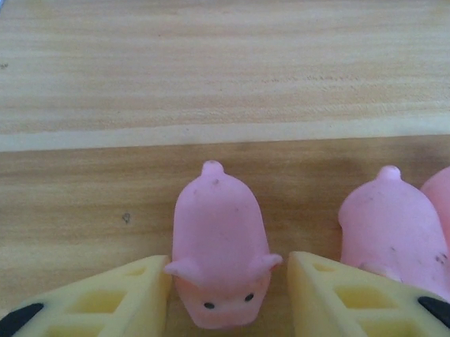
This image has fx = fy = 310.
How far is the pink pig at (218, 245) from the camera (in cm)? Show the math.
Real size ~ 2.9 cm
Edge pixels: (164, 270), (264, 226)
Size in the image = sqrt((264 - 164)**2 + (270 - 226)**2) = 109 px
Depth = focal length * real size / size in the image = 310 * 2.9 / 109 = 8.2 cm
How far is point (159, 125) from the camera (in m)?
0.137
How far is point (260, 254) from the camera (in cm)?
7.9
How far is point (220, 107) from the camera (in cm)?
14.1
